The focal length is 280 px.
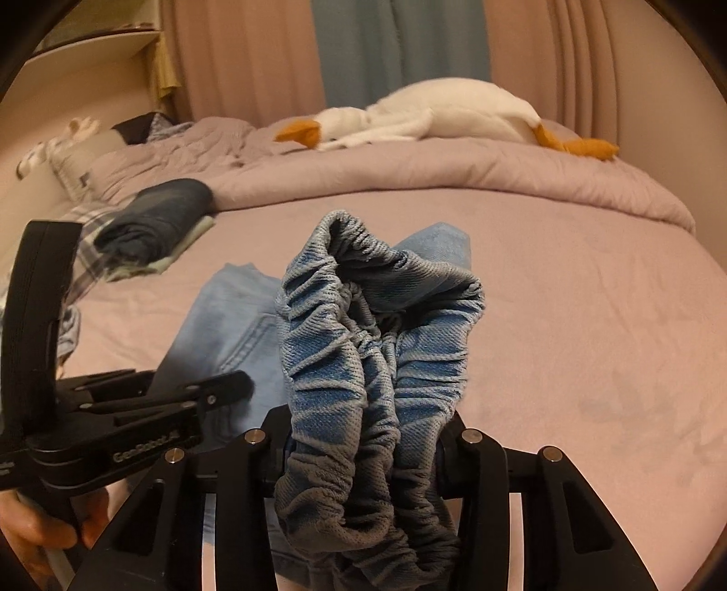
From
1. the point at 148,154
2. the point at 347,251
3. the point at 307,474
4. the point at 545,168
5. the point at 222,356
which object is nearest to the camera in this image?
the point at 307,474

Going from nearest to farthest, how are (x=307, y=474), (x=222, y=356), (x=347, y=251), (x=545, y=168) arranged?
(x=307, y=474) < (x=347, y=251) < (x=222, y=356) < (x=545, y=168)

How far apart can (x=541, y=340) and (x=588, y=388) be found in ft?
0.192

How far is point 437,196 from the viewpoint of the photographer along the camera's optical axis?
1.398 ft

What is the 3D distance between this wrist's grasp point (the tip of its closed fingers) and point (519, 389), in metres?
0.116

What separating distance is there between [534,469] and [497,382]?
122 mm

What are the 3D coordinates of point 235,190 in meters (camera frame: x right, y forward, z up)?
(-0.263, 0.488, 0.242)

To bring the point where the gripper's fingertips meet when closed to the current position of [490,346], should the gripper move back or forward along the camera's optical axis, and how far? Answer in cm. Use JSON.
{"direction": "forward", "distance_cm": 7.4}

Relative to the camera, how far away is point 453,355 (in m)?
0.092

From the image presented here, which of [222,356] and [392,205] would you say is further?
[392,205]

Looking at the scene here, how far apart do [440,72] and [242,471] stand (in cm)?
125.3

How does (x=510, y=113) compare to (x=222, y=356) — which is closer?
(x=222, y=356)

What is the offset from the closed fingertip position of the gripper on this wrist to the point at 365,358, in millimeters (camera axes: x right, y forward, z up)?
(-1, -40, 21)

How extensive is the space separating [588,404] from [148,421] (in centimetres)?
25.9

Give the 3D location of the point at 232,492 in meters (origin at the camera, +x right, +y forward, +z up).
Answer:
(-0.033, 0.054, -0.045)

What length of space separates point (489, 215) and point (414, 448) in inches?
14.74

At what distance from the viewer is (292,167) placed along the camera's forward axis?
1.564 ft

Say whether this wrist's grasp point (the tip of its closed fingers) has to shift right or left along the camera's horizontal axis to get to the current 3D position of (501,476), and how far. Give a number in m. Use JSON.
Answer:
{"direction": "right", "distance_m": 0.035}

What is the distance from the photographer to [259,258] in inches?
14.13

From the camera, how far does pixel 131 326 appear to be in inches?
11.32

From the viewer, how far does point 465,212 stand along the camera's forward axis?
0.378 metres

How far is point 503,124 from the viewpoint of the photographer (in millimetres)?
469

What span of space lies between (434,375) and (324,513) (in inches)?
2.22

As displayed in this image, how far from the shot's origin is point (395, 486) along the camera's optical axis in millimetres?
78

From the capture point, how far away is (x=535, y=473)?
0.064m

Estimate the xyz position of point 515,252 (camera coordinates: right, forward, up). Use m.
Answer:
(0.175, 0.294, 0.068)

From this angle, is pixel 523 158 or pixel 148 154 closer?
pixel 523 158
